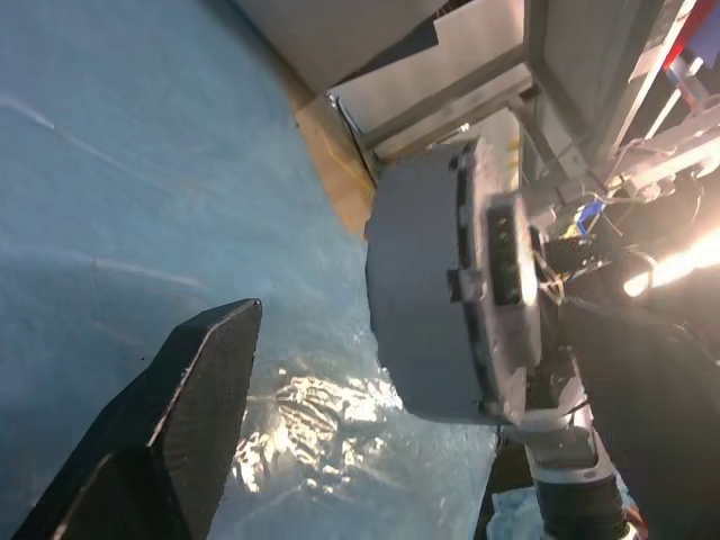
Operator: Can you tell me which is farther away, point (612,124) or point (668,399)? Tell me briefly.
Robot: I'd go with point (612,124).
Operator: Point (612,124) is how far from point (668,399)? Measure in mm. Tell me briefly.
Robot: Estimated: 900 millimetres.
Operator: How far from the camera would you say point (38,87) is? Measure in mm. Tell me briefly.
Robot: Somewhere near 187 millimetres.
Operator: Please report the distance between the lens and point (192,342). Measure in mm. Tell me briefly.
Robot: Around 74 millimetres.
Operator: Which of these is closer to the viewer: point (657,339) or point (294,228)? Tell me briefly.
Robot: Point (657,339), I think.
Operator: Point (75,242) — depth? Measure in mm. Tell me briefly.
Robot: Close to 164 millimetres.
